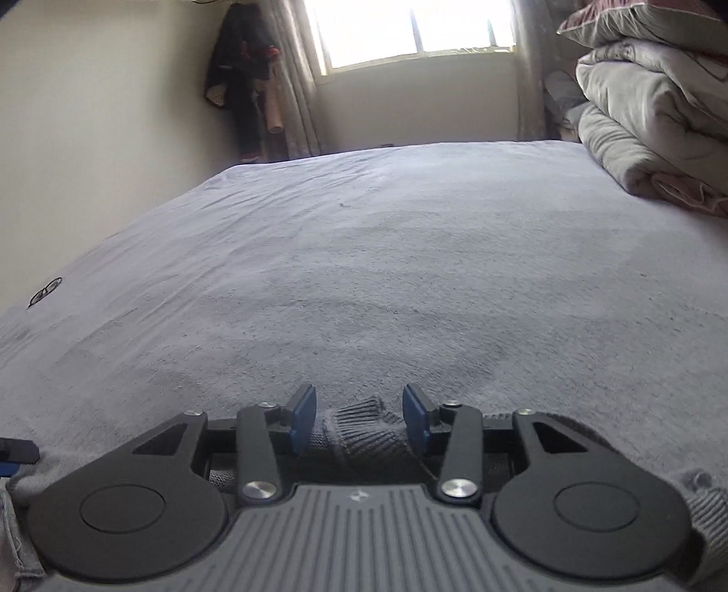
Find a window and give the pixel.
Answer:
(409, 27)

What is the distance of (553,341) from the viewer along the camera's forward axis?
200 millimetres

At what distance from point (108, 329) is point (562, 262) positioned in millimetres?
514

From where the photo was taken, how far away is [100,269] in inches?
23.96

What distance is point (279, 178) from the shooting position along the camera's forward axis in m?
0.992

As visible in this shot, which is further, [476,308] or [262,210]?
[262,210]

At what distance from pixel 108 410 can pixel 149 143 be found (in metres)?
1.947

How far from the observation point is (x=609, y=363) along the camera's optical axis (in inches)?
6.65

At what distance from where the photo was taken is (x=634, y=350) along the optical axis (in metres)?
0.170

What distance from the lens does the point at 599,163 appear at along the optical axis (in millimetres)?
595

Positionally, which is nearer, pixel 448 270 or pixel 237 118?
pixel 448 270

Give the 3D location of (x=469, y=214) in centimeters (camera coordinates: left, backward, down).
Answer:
(-14.6, -42.3, -12.6)

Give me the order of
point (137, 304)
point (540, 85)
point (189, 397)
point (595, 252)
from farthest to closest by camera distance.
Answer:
1. point (540, 85)
2. point (137, 304)
3. point (595, 252)
4. point (189, 397)

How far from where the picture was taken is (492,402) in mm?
173

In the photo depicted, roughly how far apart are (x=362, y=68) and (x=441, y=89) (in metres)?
0.545

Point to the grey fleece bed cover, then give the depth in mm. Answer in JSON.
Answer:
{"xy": [387, 283], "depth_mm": 305}

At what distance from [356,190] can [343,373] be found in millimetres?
508

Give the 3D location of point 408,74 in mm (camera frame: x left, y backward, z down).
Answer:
(-317, -1791, -1511)

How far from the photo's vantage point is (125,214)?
4.818 ft
